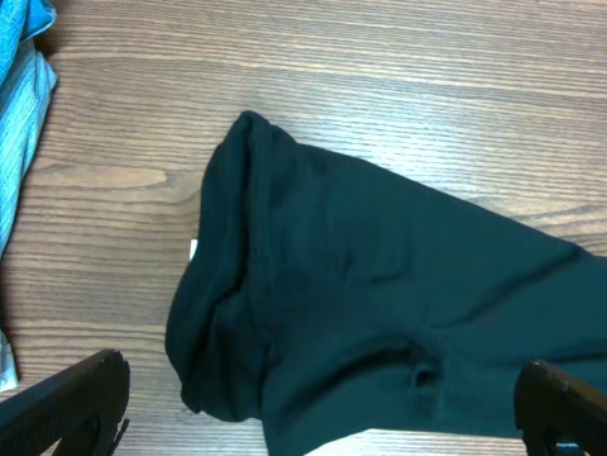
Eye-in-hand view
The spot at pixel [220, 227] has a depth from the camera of 317mm.
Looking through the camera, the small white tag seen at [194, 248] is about 331mm away.
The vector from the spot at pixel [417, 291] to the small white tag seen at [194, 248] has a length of 182mm.
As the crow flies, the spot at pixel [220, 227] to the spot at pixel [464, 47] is 252mm.
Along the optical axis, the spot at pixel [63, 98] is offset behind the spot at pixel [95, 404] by 240mm.
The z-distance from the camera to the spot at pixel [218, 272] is 315mm.
